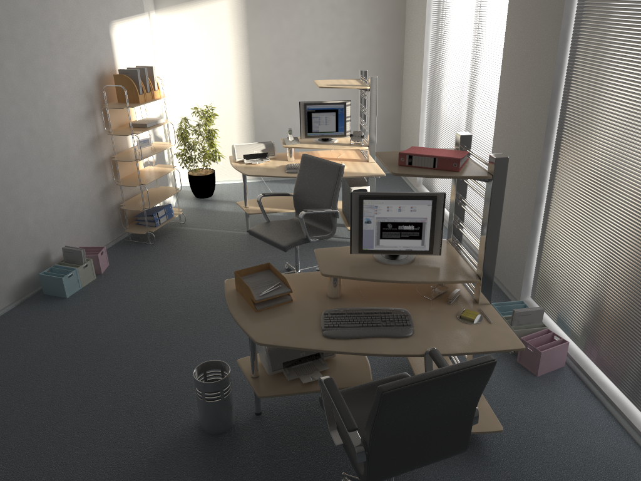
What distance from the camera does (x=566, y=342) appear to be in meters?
3.64

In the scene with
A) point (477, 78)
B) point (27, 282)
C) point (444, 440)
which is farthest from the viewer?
point (477, 78)

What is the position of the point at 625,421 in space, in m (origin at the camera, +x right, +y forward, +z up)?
(1.76, 3.21, -1.04)

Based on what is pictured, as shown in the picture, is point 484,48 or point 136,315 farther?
point 484,48

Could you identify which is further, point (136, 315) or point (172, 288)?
point (172, 288)

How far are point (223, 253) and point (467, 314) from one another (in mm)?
3036

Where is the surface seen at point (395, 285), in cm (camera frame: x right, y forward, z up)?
(45, 328, -26)

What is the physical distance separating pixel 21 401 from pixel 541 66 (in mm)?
4084

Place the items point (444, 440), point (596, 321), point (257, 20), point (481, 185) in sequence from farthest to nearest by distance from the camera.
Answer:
point (257, 20)
point (596, 321)
point (481, 185)
point (444, 440)

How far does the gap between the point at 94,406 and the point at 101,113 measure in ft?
9.79

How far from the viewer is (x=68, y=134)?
4.93 meters

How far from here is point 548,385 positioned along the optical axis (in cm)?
355

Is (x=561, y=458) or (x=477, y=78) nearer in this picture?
(x=561, y=458)

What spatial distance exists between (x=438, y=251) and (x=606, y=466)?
1.43 meters

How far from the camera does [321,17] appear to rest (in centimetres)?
672

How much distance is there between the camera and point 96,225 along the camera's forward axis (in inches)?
213

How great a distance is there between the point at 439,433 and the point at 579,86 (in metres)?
2.46

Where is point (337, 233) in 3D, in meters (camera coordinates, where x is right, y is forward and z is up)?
(0.18, 5.81, 0.08)

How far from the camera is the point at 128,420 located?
10.9 feet

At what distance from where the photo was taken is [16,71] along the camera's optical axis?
4343 mm

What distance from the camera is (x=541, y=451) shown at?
3.04 metres

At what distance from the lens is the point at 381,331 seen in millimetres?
2815

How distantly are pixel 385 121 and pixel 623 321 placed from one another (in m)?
4.66
